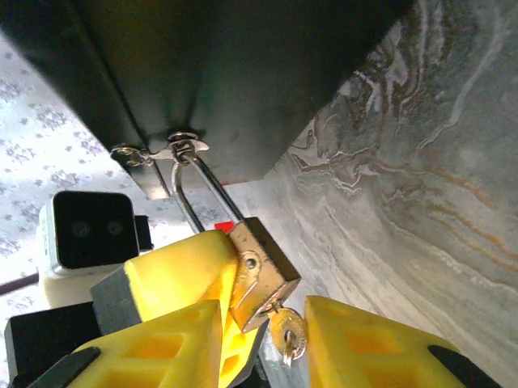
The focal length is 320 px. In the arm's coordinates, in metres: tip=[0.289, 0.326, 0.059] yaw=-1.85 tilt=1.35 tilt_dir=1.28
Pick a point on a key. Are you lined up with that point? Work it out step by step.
Key: pixel (287, 336)
Spot straight below the gripper: (269, 312)
Error right in the image ≈ 0.001 m
Error up in the image ≈ -0.010 m
Image right, in the arm's axes = (cos(yaw), sin(yaw)) = (cos(-1.85), sin(-1.85)) = (-0.276, -0.961)
Image up, in the arm's axes = (-sin(yaw), cos(yaw)) = (0.961, -0.276)
Move = error right × image right + error up × image up = 0.001 × (-0.276, -0.961) + (-0.010) × (0.961, -0.276) = (-0.010, 0.002) m
Goal = tip + move = (0.289, 0.326) + (-0.010, 0.002) = (0.279, 0.328) m
Distance to move = √((-0.010)² + 0.002²) = 0.010 m
Lined up (within 0.02 m)? 0.010 < 0.02, so yes
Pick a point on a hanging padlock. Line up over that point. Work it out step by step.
Hanging padlock: pixel (260, 271)
Spot straight below the gripper: (269, 312)
Error right in the image ≈ -0.008 m
Error up in the image ≈ 0.009 m
Image right, in the arm's axes = (cos(yaw), sin(yaw)) = (cos(-1.85), sin(-1.85)) = (-0.276, -0.961)
Image up, in the arm's axes = (-sin(yaw), cos(yaw)) = (0.961, -0.276)
Move = error right × image right + error up × image up = -0.008 × (-0.276, -0.961) + 0.009 × (0.961, -0.276) = (0.011, 0.005) m
Goal = tip + move = (0.289, 0.326) + (0.011, 0.005) = (0.300, 0.331) m
Distance to move = √(0.011² + 0.005²) = 0.012 m
Lined up before the move (within 0.02 m)? 0.012 < 0.02, so yes
